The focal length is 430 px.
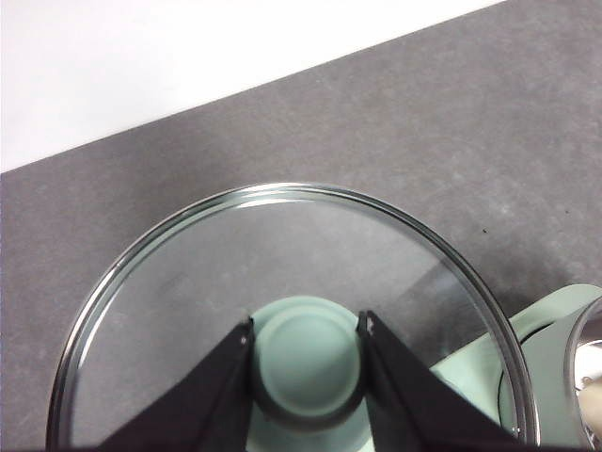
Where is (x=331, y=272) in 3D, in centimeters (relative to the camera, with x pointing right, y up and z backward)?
(2.3, -4.5, -41.5)

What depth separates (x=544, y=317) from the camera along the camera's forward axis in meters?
0.353

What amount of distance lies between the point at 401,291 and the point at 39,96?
382 millimetres

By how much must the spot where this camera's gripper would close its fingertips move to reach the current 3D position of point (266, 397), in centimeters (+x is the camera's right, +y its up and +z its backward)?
(-1.1, -1.0, 2.5)

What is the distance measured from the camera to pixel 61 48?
366 mm

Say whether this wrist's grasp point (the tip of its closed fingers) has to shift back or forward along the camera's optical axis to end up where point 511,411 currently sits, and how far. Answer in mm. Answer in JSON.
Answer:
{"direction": "forward", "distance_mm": 24}

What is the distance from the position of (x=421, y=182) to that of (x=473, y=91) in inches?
6.50

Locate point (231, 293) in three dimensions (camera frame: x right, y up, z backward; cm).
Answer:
(-6.9, -6.1, -38.9)

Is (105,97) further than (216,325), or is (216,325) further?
(105,97)

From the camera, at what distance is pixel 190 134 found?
0.488 metres

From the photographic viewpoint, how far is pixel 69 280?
1.305 ft

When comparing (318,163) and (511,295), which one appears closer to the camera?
(511,295)

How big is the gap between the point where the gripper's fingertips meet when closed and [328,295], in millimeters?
290

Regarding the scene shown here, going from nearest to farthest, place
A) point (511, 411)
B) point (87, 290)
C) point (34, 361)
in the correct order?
point (511, 411) < point (34, 361) < point (87, 290)

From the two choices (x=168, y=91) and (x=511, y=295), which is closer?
(x=511, y=295)

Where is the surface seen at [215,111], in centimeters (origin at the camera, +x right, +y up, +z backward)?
(-10.9, 13.6, -50.6)

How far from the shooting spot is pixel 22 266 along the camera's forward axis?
40.0 cm

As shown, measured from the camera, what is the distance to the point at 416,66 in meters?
0.565

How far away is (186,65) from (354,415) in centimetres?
42.8

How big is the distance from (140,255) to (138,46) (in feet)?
1.050

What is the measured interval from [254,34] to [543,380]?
0.415m

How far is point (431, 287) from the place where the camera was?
0.415m

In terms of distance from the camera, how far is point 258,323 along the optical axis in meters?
0.113

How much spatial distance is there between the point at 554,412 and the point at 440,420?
0.794 ft

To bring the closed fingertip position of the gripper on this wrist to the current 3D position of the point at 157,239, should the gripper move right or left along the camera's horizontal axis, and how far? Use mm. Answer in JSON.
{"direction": "left", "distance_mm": 57}

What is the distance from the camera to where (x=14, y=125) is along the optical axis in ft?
1.325

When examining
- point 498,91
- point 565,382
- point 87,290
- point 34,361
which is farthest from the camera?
point 498,91
